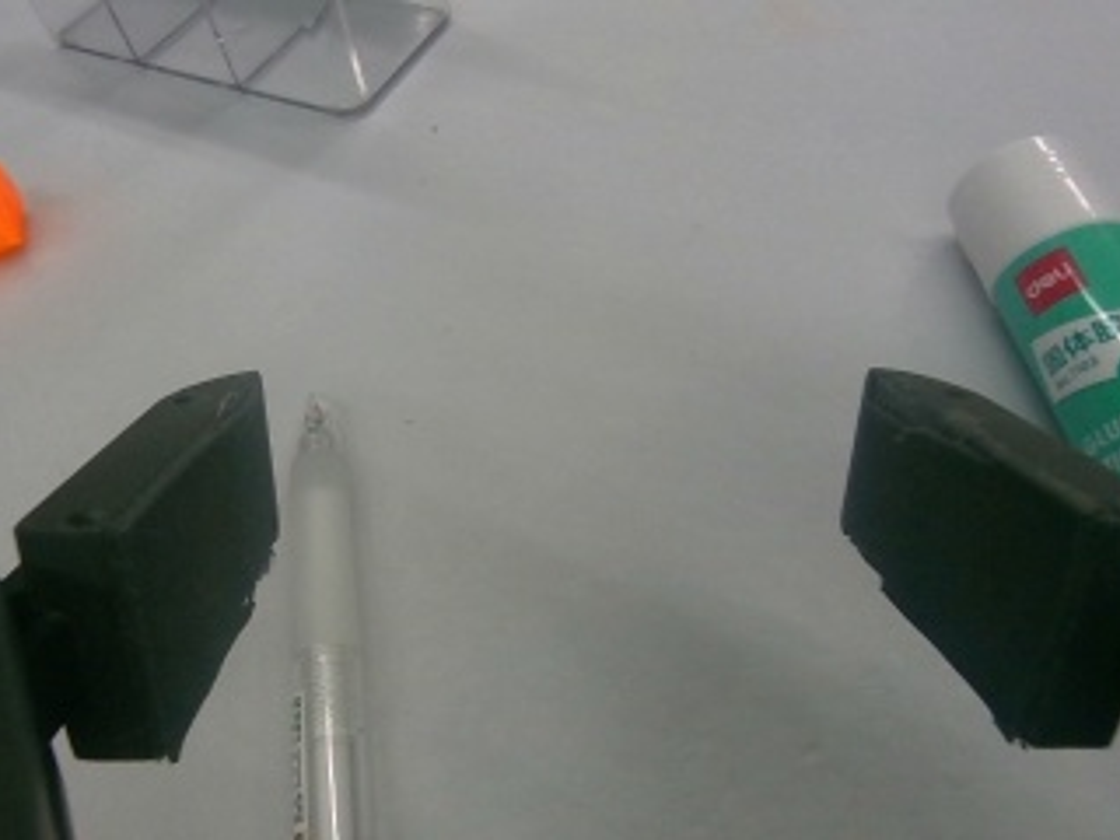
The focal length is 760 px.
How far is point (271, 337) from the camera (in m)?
0.175
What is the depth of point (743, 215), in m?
0.183
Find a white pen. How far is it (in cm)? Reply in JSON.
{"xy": [334, 806], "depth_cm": 11.5}
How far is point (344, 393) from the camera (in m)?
0.164
